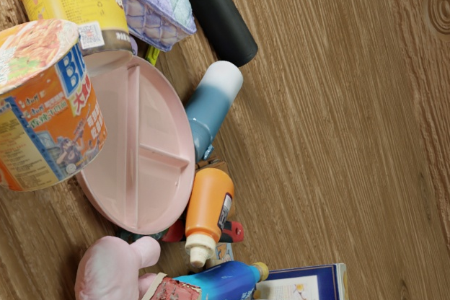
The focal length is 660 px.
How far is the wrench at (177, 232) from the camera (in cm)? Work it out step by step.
Opposite edges: (116, 230), (243, 230)
Real size across the line of sight ≈ 17.9 cm
Apparent size = 243 - 116 = 127 px
Depth = focal length · real size / apparent size = 660 · 17.9 / 127 = 93.0 cm
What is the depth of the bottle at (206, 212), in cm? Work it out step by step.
Opposite edges: (218, 168), (194, 269)
Real size across the line of sight ≈ 14.3 cm
Apparent size = √((218 - 194)² + (269 - 168)²) = 104 px
Depth = focal length · real size / apparent size = 660 · 14.3 / 104 = 90.8 cm
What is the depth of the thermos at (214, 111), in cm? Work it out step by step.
Opposite edges: (239, 69), (196, 162)
Real size across the line of sight ≈ 15.9 cm
Apparent size = √((239 - 196)² + (162 - 69)²) = 102 px
Depth = focal length · real size / apparent size = 660 · 15.9 / 102 = 102.9 cm
